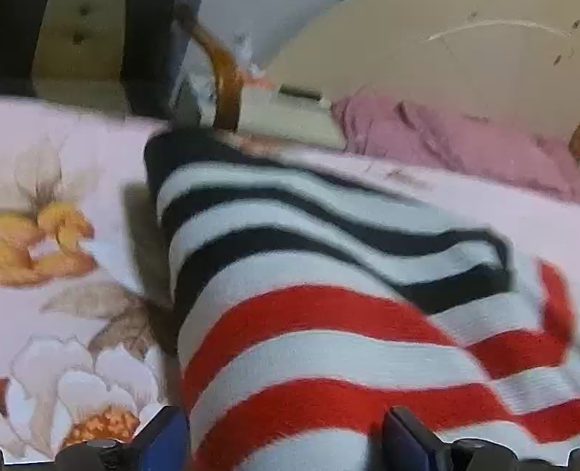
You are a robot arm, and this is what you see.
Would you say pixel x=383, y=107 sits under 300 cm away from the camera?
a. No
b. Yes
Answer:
b
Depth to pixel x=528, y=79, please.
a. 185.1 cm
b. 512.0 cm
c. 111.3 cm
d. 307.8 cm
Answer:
a
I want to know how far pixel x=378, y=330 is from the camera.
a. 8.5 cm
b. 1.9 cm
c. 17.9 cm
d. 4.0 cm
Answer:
c
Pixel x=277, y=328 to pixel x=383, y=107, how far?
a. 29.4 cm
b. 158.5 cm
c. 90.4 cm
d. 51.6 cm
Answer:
b
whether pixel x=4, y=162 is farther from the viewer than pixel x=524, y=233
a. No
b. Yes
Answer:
a
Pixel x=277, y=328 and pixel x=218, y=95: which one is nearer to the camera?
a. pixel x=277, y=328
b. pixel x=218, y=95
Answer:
a
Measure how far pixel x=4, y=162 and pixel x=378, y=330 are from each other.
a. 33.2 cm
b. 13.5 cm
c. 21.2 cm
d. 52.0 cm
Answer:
c
